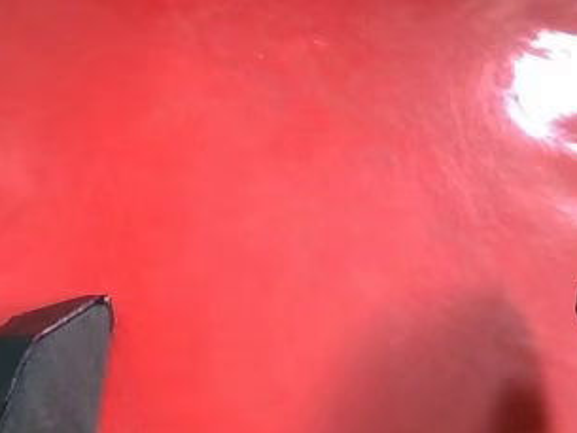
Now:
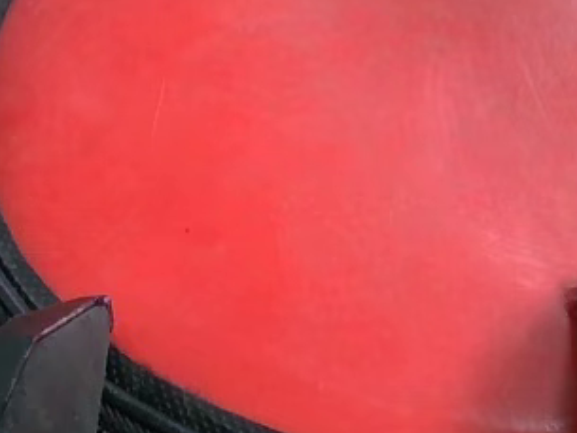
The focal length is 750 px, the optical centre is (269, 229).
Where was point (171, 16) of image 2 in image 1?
[98, 88]
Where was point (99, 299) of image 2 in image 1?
on the gripper
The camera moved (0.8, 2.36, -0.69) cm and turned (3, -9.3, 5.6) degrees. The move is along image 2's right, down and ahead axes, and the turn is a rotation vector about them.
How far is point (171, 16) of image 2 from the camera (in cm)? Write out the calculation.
In image 1: (98, 88)
Lens distortion: small
Without the rotation = (98, 88) rotated by (-3, 9.3, -5.6) degrees = (213, 142)
Disparity in y = 142 - 16 = 126 px
Pixels from centre = 142 - 229 = -87 px
Depth = (focal length · move down - pixels from centre · move ahead) / disparity = (750 · 2.36 - (-87) · (-0.69)) / 126 = (1770 - 60.03) / 126 = 1709.97 / 126 = 13.6 cm
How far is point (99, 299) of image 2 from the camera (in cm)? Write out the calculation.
In image 1: it moves with the camera, so can't triangulate
Estimated depth ≈ 9.3 cm
